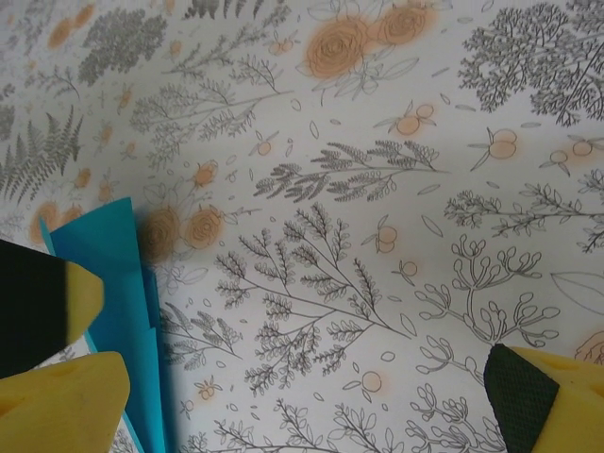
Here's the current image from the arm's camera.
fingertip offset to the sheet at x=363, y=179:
right 3.1 centimetres / up 1.1 centimetres / forward 12.0 centimetres
